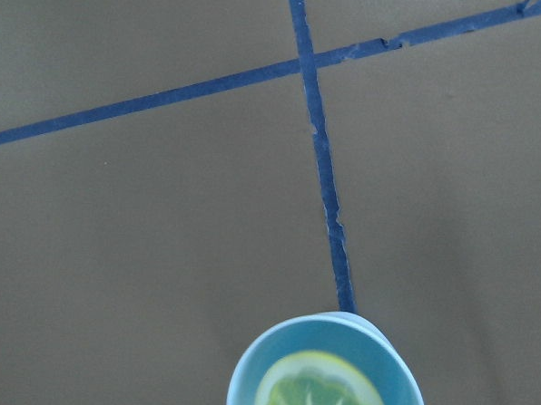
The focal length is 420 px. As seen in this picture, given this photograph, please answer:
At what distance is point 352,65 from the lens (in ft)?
0.86

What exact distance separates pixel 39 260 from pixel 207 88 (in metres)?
0.17

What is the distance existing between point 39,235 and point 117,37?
0.15 metres

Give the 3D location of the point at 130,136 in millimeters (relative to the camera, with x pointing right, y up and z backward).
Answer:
(-97, 46, -292)

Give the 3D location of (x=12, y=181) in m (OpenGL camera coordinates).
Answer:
(-0.189, 0.015, -0.311)

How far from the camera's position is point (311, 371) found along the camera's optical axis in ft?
0.61

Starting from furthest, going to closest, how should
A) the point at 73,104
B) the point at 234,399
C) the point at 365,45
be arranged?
the point at 73,104
the point at 365,45
the point at 234,399

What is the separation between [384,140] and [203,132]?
11.7 cm

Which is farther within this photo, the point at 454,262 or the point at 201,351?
the point at 201,351

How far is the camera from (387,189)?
247mm

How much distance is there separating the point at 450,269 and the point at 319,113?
12.0cm

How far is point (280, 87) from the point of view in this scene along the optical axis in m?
0.27

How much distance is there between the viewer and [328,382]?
18.4 centimetres

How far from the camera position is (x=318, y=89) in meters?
0.27

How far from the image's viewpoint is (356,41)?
263mm

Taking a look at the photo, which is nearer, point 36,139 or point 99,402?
point 99,402

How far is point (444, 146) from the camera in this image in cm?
24.3

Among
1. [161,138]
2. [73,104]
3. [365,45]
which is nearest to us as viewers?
[365,45]

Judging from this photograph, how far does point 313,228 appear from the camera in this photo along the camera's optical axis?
25.5 centimetres

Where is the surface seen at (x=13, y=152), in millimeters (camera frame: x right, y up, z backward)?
(-191, 37, -314)

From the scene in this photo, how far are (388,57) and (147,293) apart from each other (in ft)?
0.70

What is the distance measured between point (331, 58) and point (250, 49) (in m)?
0.06

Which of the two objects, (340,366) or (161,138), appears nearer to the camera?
(340,366)
